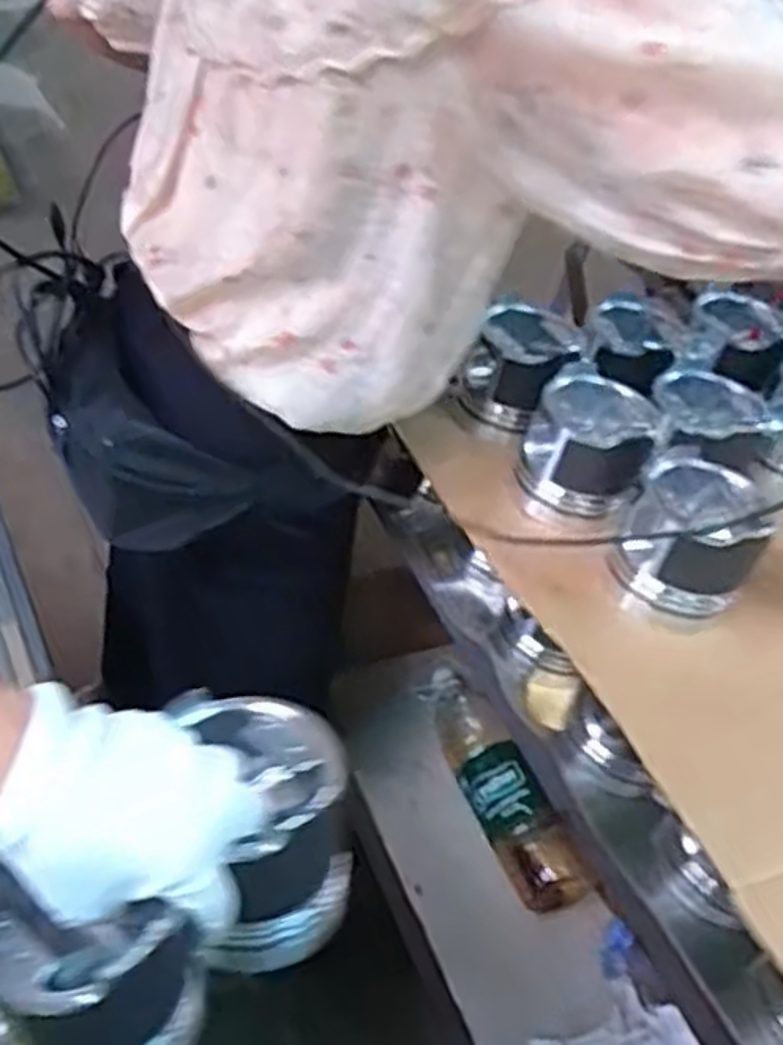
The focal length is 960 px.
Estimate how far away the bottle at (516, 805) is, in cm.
123.0
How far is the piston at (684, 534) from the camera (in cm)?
74.8
